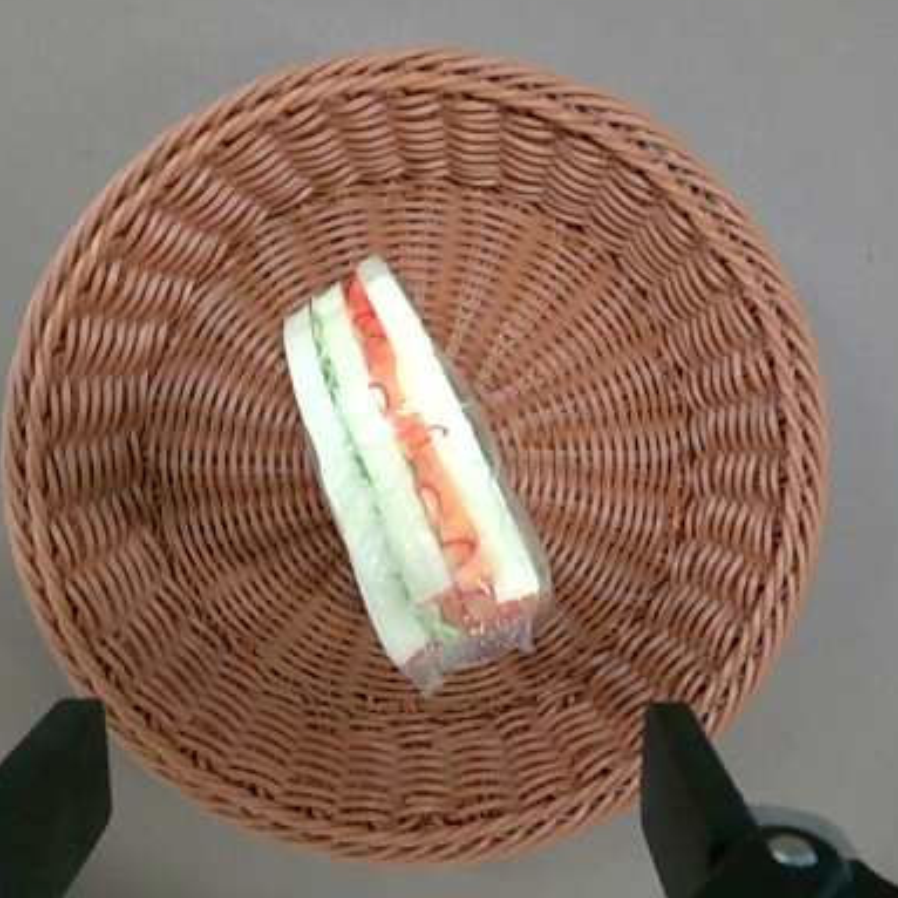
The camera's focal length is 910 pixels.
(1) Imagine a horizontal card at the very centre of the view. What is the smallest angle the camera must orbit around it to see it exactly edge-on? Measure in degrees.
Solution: 83°.
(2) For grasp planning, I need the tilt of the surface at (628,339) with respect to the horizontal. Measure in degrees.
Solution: 14°.
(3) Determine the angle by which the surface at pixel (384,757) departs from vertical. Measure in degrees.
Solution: 32°.
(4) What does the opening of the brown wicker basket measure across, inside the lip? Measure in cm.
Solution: 27 cm.
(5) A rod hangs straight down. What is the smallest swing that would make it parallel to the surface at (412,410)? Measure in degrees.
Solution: 50°.
